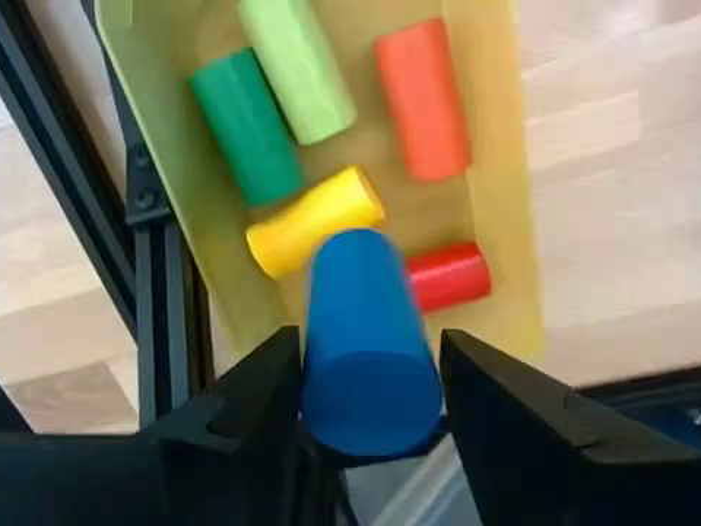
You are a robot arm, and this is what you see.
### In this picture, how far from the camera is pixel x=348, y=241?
13.1 cm

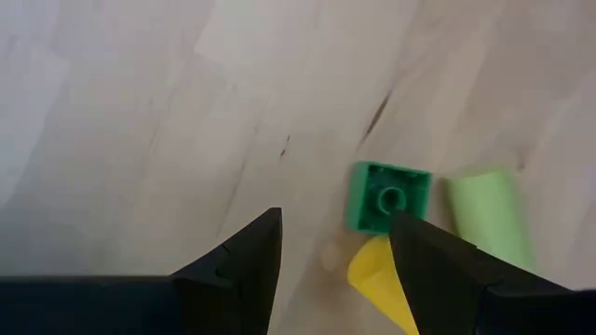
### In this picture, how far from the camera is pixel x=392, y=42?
15.9 cm

